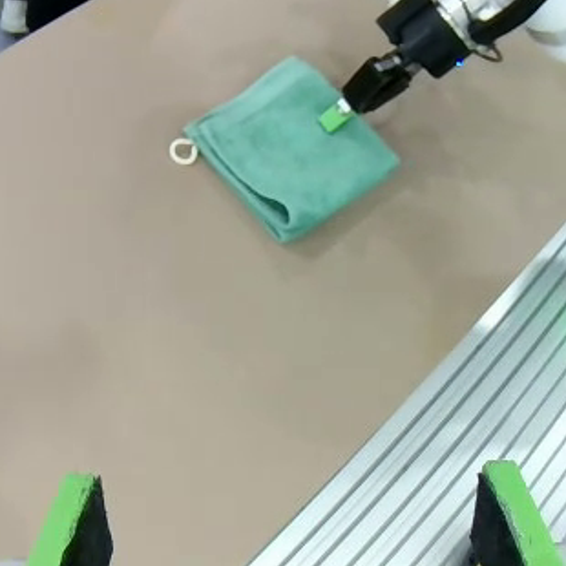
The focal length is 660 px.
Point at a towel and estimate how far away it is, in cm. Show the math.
Pixel: (289, 152)
Edges: (237, 197), (337, 105)
Apparent span = √((337 − 237)² + (197 − 105)²) = 136 px
True span ≈ 15.1 cm
Depth = focal length × true span ÷ apparent span = 660 × 15.1 ÷ 136 = 73.3 cm
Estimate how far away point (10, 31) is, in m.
1.67
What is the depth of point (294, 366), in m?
0.66
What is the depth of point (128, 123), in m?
0.70
